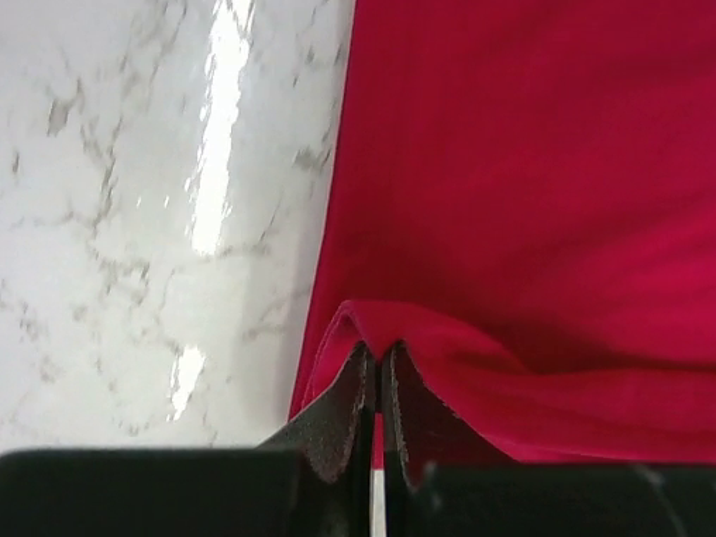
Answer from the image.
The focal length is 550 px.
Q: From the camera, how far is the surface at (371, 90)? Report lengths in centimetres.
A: 16.0 cm
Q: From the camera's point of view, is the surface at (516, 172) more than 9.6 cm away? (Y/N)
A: Y
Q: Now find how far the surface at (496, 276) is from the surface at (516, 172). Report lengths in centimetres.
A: 3.8 cm
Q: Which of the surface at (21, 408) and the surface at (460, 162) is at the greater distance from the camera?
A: the surface at (21, 408)
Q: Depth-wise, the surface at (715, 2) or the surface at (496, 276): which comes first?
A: the surface at (715, 2)
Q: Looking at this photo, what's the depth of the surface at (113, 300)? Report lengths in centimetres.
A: 19.5 cm
